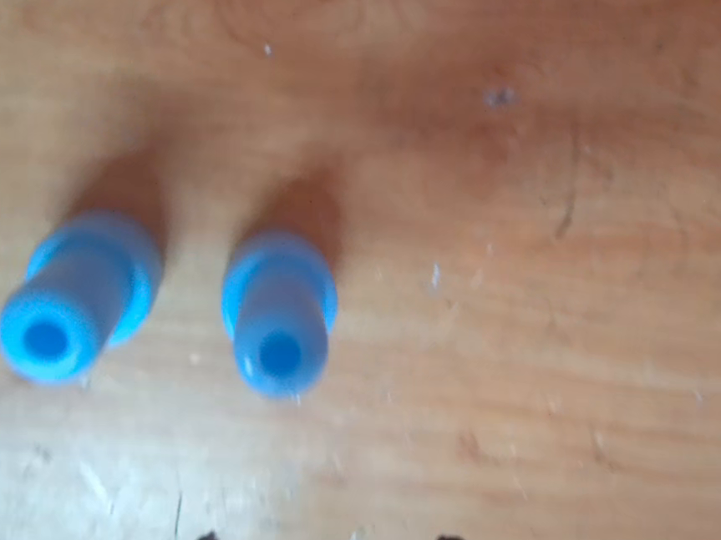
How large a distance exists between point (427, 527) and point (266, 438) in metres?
0.054

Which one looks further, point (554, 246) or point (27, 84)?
point (554, 246)

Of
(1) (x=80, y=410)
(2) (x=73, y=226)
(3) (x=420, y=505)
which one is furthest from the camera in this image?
(3) (x=420, y=505)

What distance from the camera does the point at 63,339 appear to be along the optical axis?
9.8 cm

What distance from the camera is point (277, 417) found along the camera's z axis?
5.87 inches

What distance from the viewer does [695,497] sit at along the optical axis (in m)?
0.177

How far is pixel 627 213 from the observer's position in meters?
0.147

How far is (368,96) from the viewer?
0.424ft

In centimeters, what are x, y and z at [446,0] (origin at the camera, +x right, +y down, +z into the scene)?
(1.9, -5.7, 12.6)

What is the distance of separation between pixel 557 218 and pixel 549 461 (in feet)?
0.220

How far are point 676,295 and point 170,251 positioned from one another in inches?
5.24

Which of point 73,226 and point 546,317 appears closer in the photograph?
point 73,226

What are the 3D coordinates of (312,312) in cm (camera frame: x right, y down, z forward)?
(-1.0, 0.7, 10.7)

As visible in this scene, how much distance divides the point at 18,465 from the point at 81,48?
3.89 inches

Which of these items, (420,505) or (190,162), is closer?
(190,162)

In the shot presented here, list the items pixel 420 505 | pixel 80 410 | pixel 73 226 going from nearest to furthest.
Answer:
pixel 73 226
pixel 80 410
pixel 420 505

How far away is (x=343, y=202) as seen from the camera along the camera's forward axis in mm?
135

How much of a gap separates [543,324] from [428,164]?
2.05 inches

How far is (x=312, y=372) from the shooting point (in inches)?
4.16

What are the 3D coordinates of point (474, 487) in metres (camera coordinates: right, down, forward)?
(0.032, 0.058, 0.164)

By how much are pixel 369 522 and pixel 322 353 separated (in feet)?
0.258

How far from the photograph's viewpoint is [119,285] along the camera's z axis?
0.109 metres

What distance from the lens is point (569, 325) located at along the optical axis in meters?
0.154
